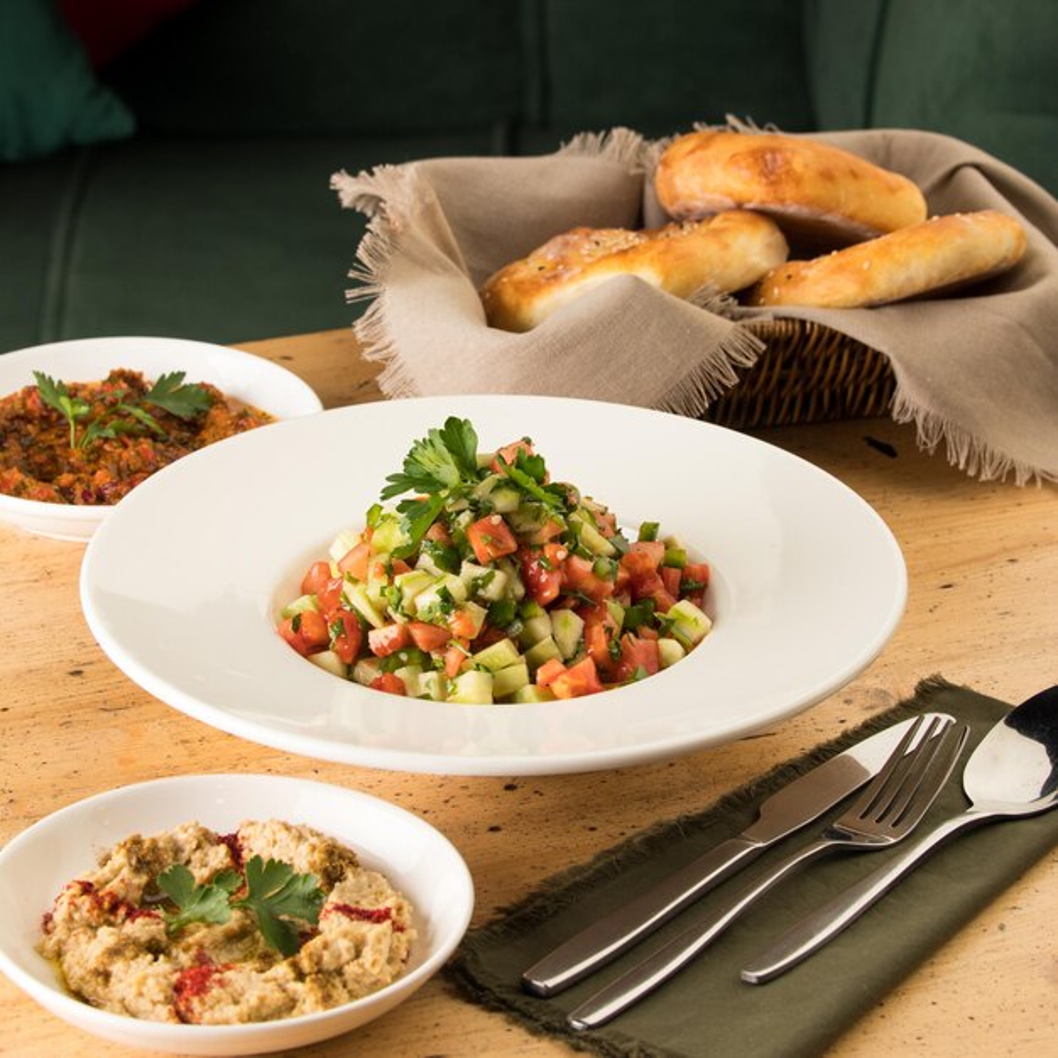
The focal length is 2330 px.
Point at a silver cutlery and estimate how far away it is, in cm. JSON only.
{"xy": [715, 862], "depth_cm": 73.0}
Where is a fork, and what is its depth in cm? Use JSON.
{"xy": [845, 832], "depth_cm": 74.8}
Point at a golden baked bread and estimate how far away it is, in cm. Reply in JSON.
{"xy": [634, 256], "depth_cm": 104.0}
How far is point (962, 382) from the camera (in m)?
1.01
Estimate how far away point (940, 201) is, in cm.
116.8
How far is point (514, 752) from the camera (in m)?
0.72
